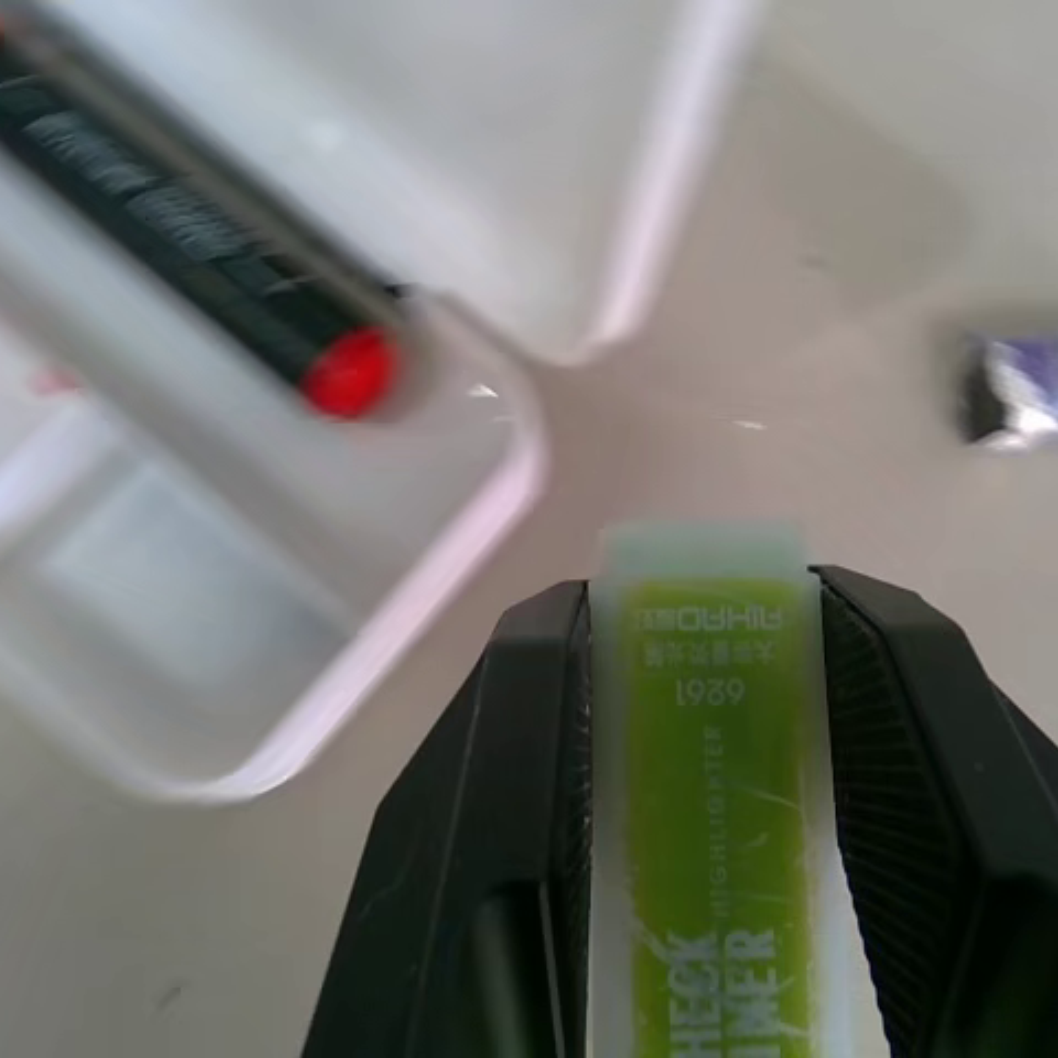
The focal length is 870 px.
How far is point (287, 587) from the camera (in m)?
0.141
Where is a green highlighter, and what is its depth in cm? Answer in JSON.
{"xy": [719, 880], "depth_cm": 8.3}
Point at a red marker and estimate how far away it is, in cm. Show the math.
Location: (303, 331)
Endpoints: (122, 245), (180, 173)
Size in the image = sqrt((180 - 122)**2 + (245 - 173)**2) = 92 px
True size ~ 1.6 cm
Distance from the camera = focal length * true size / size in the image = 870 * 1.6 / 92 = 15.1 cm
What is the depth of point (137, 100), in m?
0.156
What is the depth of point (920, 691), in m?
0.070
